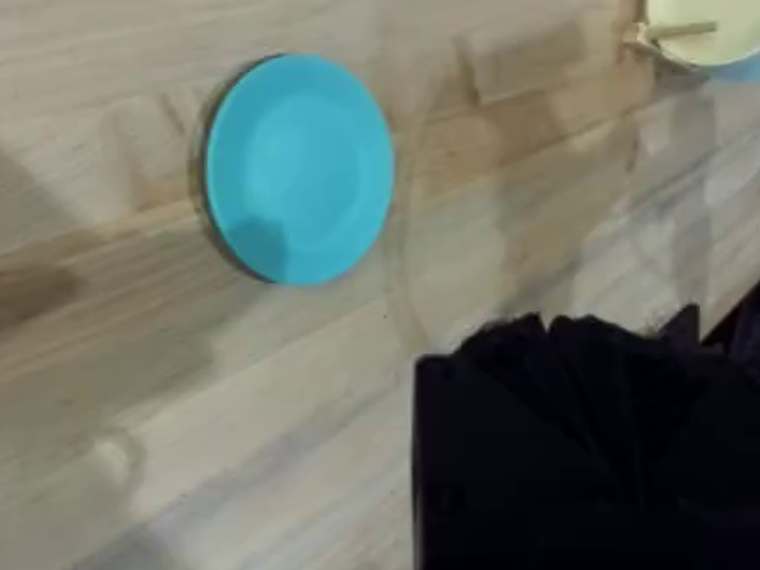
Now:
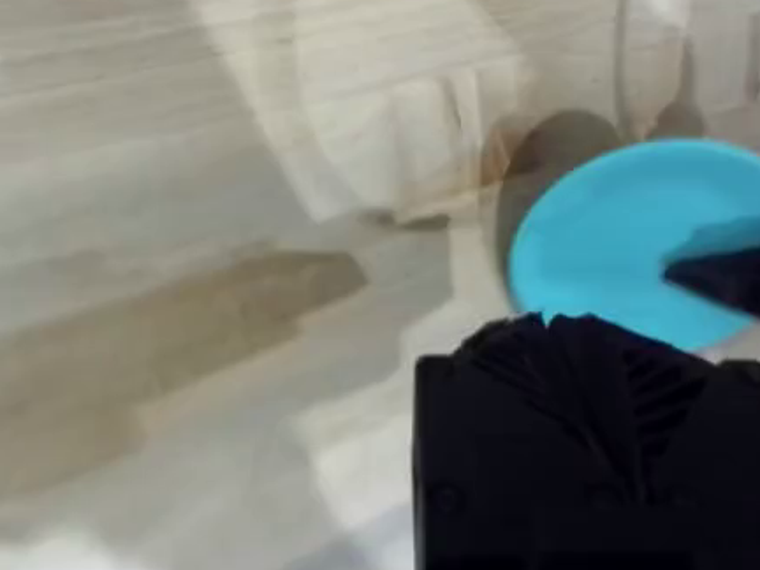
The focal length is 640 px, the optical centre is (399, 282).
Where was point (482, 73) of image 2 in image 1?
[199, 89]
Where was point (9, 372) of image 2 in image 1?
out of view
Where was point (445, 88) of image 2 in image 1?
[164, 103]
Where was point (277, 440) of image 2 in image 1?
[43, 431]
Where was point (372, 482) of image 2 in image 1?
[156, 467]
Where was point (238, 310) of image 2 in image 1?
out of view
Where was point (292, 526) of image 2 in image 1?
[76, 516]
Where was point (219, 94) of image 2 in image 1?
out of view
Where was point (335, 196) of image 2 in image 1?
[66, 199]
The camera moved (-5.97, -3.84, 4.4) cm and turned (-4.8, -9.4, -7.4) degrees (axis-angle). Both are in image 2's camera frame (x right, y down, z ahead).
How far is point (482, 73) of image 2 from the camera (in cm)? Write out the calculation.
Same point in image 1: (199, 89)
Lens distortion: small
With the camera's turn undone = (199, 89) rotated by (4.8, 9.4, 7.4) degrees = (335, 19)
Parallax in x = 335 − 482 = -147 px
Pixels from centre = 335 − 399 = -64 px
Depth = (focal length × move right − pixels from centre × move ahead) ÷ parallax = (640 × (-5.97) − (-64) × 4.4) ÷ (-147) = (-3820.8 − (-281.6)) ÷ (-147) = -3539.2 ÷ (-147) = 24.1 cm
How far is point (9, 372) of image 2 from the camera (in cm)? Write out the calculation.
Same point in image 1: out of view, so can't triangulate
Estimated depth ≈ 18.3 cm
